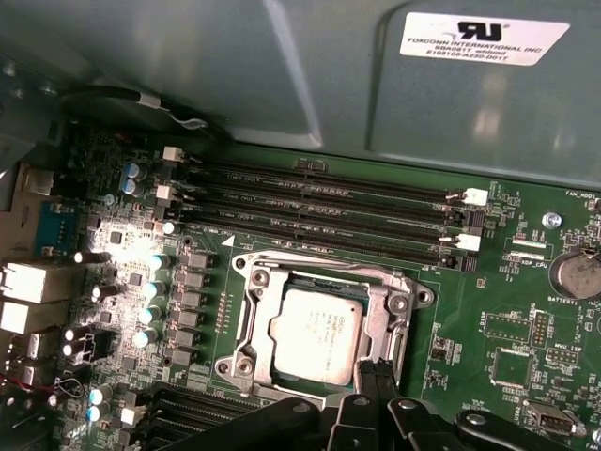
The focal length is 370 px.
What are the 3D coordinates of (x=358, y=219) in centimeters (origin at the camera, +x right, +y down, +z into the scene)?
(3.0, -0.7, 18.7)

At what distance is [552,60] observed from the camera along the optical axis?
8.0 cm

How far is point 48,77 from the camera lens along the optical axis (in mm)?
149

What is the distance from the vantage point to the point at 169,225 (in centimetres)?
19.4

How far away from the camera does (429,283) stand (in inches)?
7.14

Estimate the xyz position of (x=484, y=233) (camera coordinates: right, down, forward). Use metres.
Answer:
(0.089, 0.000, 0.179)

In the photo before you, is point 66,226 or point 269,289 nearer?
point 269,289

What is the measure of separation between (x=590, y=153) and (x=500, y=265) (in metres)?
0.06

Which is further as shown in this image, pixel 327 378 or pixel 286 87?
pixel 327 378

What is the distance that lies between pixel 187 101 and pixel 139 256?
9.1 cm

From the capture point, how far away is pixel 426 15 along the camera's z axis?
7.2cm

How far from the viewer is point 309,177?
0.19 metres

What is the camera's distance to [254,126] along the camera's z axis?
0.18 m

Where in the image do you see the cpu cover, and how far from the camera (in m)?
(324,283), 0.188 m

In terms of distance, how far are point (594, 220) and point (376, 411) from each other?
0.15 meters

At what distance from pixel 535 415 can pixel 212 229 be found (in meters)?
0.18

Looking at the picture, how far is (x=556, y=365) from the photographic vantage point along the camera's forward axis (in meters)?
0.17

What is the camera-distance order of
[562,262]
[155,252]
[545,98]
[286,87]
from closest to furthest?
[545,98], [286,87], [562,262], [155,252]
